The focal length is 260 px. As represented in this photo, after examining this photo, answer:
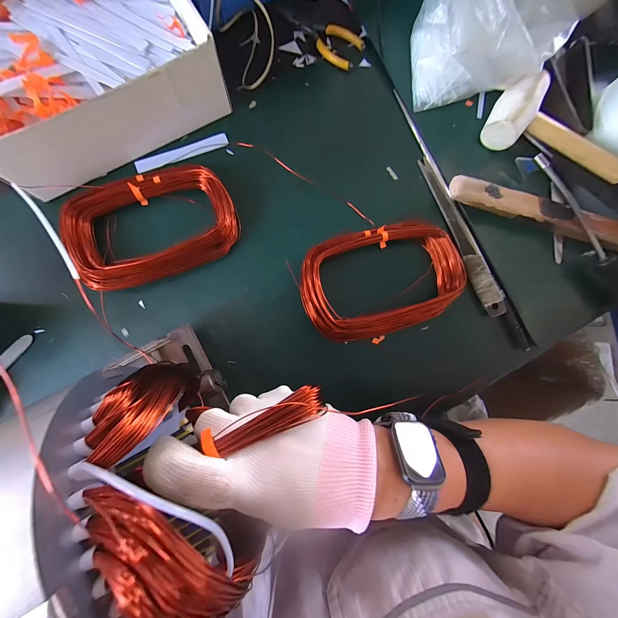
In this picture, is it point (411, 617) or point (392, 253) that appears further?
point (392, 253)

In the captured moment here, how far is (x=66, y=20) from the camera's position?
26.0 cm

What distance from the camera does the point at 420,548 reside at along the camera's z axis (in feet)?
0.672

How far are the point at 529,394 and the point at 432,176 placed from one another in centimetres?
93.7

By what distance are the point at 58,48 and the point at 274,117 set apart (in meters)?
0.216

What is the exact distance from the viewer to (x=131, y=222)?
0.298 meters

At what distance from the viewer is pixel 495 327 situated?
1.066ft

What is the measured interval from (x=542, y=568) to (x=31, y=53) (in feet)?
2.033

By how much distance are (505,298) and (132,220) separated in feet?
1.470

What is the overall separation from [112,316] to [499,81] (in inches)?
19.51

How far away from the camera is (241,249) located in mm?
301

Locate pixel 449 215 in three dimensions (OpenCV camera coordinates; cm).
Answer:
(17.5, -11.7, 32.5)

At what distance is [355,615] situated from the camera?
0.181 meters

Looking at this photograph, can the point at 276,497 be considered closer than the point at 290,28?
Yes

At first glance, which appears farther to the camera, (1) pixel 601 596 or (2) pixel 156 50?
(2) pixel 156 50

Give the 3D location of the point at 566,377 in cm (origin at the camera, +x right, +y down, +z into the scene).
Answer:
(74.0, 19.8, 74.9)

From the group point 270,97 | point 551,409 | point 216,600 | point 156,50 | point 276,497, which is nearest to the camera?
point 216,600

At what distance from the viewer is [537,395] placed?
34.03 inches

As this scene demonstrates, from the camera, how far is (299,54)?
33.7 cm

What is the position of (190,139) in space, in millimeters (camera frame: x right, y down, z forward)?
(-141, -202, 311)

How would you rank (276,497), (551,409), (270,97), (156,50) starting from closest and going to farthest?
(276,497)
(156,50)
(270,97)
(551,409)

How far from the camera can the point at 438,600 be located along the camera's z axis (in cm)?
17.2

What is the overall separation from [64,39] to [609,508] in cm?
62.3
